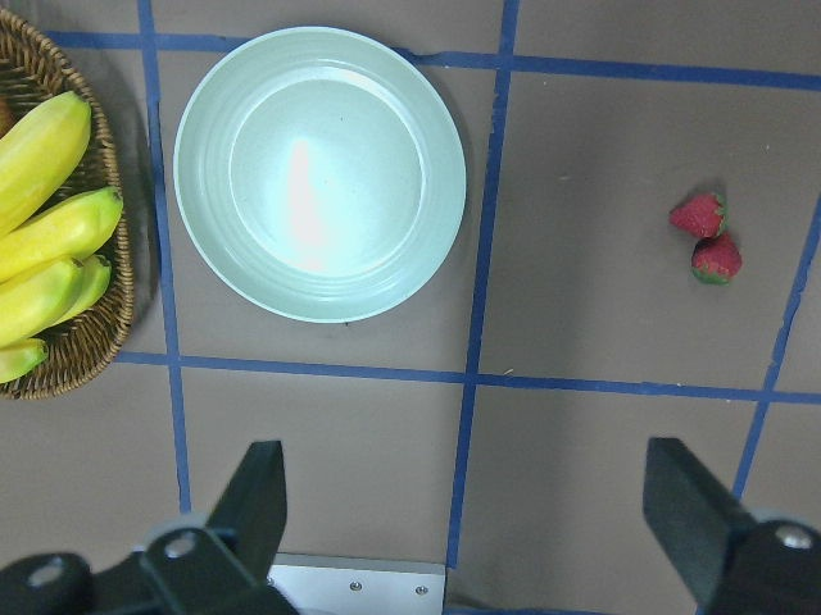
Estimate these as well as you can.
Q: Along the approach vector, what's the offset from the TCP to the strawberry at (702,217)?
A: 26.5 centimetres more.
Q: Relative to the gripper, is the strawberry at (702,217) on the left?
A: no
